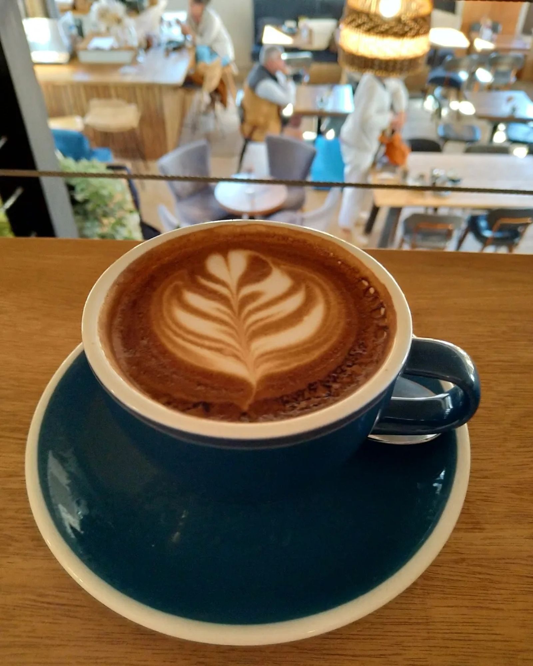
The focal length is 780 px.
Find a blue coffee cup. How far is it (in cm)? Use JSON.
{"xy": [295, 433], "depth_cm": 23.6}
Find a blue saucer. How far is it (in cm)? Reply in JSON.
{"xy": [232, 538], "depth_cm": 26.2}
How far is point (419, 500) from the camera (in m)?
0.27
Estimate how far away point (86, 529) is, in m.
0.26
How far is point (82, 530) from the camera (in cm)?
26.1
